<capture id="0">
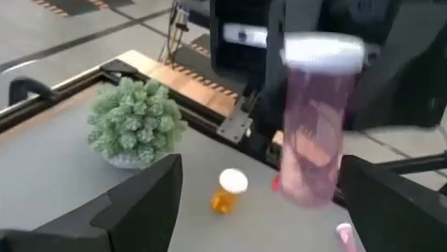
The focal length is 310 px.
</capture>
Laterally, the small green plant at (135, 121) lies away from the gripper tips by 14.8cm left.
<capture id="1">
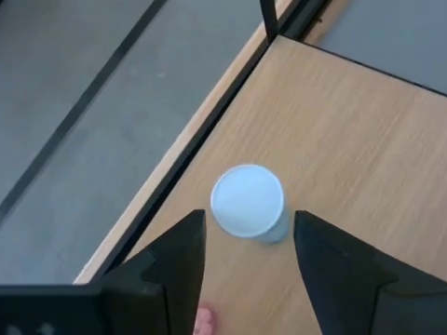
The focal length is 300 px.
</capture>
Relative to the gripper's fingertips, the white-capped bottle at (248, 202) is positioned 0.2cm left, 0.9cm up and 0.2cm back.
